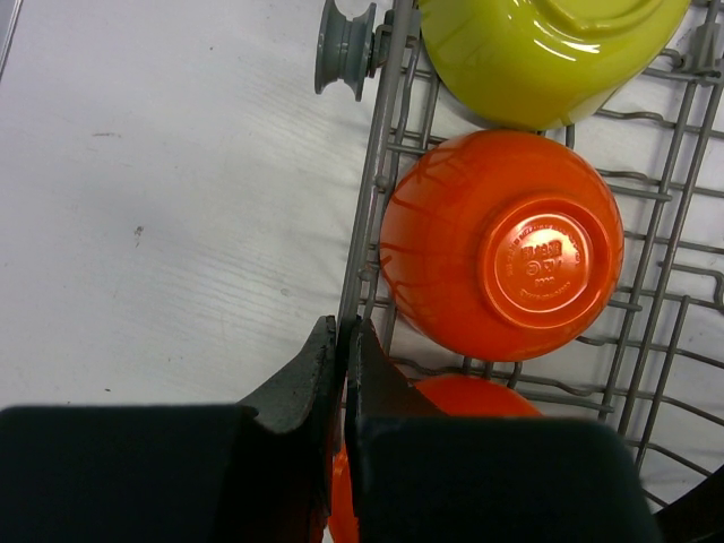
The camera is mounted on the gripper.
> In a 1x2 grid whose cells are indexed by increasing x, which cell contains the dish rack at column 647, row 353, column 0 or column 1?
Column 1.
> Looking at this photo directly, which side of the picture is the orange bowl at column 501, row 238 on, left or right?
Right.
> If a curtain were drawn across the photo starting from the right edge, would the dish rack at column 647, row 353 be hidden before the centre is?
Yes.
